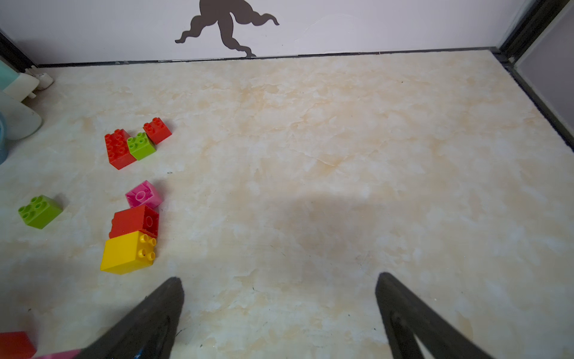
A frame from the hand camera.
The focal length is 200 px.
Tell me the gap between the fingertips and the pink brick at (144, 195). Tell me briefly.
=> About 0.259 m.
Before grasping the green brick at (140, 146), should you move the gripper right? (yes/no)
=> no
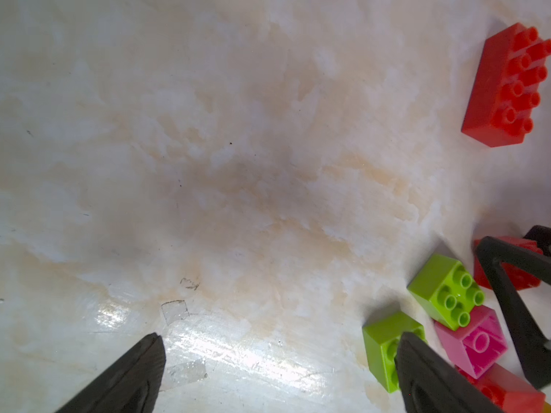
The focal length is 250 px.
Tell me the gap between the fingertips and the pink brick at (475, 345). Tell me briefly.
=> About 0.155 m.
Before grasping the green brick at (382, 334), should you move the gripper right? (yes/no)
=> yes
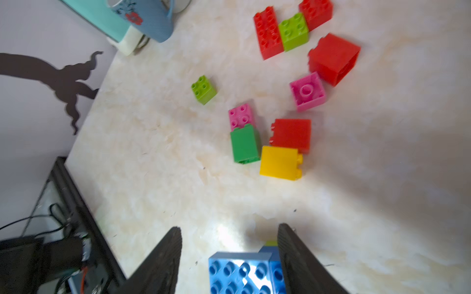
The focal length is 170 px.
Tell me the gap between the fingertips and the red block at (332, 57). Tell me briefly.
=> About 0.196 m.
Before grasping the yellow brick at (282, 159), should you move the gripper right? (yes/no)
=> yes
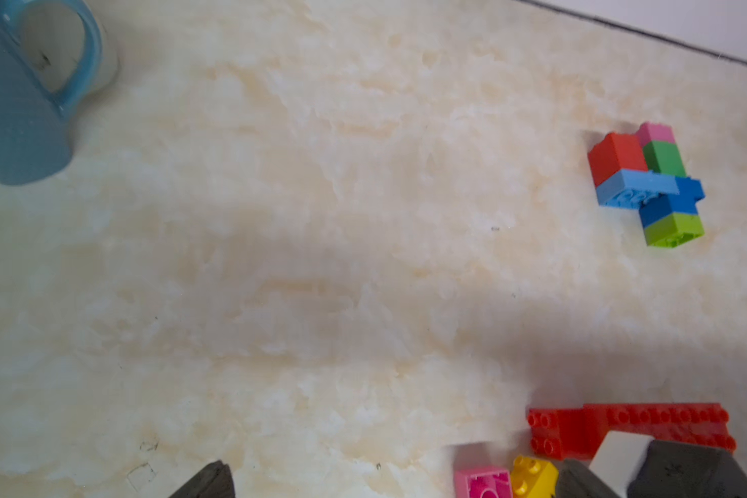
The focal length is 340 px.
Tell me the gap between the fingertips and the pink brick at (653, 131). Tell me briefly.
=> About 0.419 m.
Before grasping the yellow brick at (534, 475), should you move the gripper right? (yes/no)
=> yes
